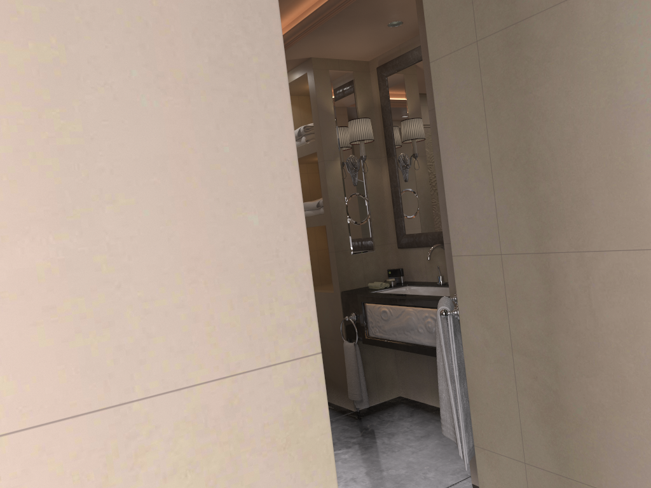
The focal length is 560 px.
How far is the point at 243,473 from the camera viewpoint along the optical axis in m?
0.58

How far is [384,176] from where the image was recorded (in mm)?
4171

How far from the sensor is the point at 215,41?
1.92 feet

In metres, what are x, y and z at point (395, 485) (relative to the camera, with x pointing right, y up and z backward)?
(0.35, -1.19, -2.79)

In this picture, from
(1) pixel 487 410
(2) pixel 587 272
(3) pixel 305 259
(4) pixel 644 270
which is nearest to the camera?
(3) pixel 305 259

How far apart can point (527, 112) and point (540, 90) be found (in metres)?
0.07

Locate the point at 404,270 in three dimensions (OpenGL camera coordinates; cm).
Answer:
(58, -19, -410)

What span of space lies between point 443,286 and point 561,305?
2.08 m

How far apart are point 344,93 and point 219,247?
363cm

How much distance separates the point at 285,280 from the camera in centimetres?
62

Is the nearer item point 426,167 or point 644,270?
point 644,270

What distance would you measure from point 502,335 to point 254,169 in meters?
1.31

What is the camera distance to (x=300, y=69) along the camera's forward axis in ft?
13.3

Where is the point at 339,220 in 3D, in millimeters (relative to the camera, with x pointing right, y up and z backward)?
(101, 164, -3974)

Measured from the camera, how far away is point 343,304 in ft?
12.9

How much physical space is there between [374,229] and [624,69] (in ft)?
9.39

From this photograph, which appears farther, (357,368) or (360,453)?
(357,368)

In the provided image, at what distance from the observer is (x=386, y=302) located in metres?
3.44

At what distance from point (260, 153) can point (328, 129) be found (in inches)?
135

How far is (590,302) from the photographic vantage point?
4.76 feet

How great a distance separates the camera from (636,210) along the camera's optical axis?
1.32 meters

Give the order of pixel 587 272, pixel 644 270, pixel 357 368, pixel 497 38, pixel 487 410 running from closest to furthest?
pixel 644 270
pixel 587 272
pixel 497 38
pixel 487 410
pixel 357 368

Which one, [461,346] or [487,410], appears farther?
[461,346]
